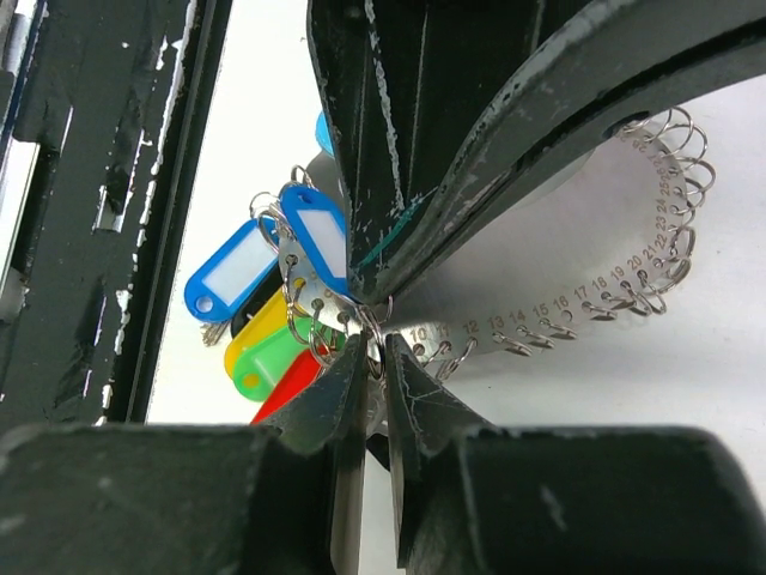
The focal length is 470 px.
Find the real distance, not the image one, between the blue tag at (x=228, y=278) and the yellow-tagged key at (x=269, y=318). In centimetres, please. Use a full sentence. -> As the crow flies, the blue tag at (x=228, y=278) to the yellow-tagged key at (x=269, y=318) is 2.6 cm.
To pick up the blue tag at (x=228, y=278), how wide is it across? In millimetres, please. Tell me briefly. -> The blue tag at (x=228, y=278) is roughly 21 mm across.
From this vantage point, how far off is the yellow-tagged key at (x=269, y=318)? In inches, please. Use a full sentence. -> The camera is separated from the yellow-tagged key at (x=269, y=318) by 6.9 in.
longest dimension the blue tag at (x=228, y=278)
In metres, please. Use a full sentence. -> Tip to tip, the blue tag at (x=228, y=278) measures about 0.040 m.
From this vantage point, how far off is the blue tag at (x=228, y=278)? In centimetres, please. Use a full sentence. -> The camera sees the blue tag at (x=228, y=278) at a depth of 18.4 cm.
